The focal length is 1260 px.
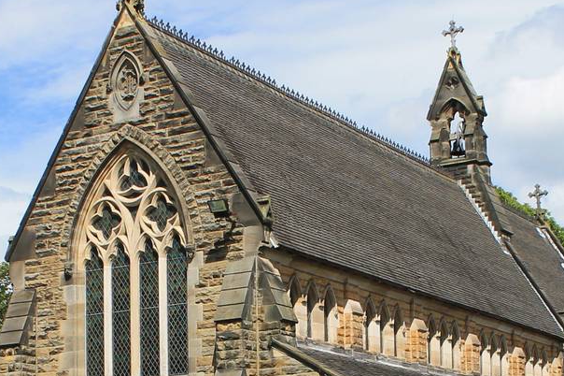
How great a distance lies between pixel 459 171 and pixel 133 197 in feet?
68.0

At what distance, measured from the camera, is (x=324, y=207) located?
2867 centimetres

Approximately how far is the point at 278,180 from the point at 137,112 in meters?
3.52

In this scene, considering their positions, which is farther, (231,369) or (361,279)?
(361,279)

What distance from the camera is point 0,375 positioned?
26.0 meters

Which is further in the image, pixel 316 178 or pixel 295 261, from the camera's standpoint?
pixel 316 178

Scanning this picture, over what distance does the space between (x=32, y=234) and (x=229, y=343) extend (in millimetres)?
5873

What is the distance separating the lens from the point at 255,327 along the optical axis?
2357 centimetres

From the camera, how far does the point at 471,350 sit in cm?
3359

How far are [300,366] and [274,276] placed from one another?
6.23 feet

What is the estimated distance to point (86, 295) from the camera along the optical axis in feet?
86.0

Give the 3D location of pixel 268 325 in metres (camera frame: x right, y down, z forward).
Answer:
(-0.25, 2.59, 23.58)

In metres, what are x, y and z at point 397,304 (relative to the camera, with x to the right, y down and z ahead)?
(2.72, 2.75, 29.75)

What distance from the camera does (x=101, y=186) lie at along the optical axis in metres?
26.4

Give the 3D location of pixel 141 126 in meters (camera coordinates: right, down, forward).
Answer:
(-2.90, -1.26, 25.88)

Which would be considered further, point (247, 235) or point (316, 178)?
point (316, 178)

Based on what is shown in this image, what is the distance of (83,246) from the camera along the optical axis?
26419 mm

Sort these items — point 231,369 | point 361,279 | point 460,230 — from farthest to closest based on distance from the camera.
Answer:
point 460,230, point 361,279, point 231,369

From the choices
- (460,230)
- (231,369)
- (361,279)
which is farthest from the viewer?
(460,230)

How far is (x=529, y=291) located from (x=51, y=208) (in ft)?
61.3

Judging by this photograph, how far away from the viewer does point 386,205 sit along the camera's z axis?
33.2 meters

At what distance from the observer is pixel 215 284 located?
961 inches

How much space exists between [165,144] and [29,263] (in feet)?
13.6
